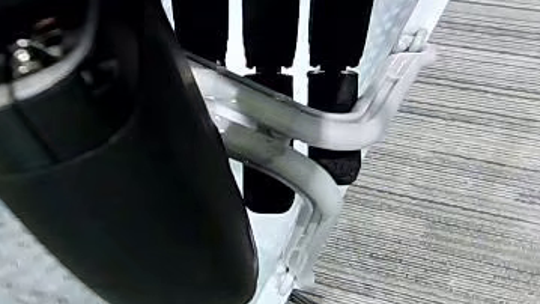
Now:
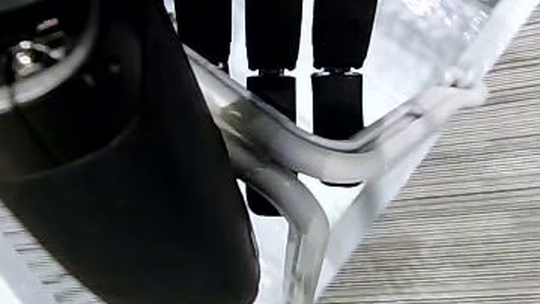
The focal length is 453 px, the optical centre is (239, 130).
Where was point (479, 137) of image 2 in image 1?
[424, 145]
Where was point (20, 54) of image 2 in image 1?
on the gripper
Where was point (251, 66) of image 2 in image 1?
on the gripper
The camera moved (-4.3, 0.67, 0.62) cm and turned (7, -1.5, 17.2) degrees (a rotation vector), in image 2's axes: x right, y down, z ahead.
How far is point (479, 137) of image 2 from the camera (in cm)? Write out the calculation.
In image 1: (424, 145)
Lens distortion: small
Corrected for the turn = (424, 145) rotated by (-7, 1.5, -17.2) degrees = (443, 142)
Parallax in x = 443 - 479 = -36 px
Pixels from centre = 443 - 239 = 204 px
Depth = (focal length · move right - pixels from centre · move ahead) / parallax = (453 · (-4.3) - 204 · 0.62) / (-36) = (-1947.9 - 126.48) / (-36) = -2074.38 / (-36) = 57.6 cm
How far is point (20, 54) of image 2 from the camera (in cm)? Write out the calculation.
In image 1: it moves with the camera, so can't triangulate
Depth by eye ≈ 5.2 cm
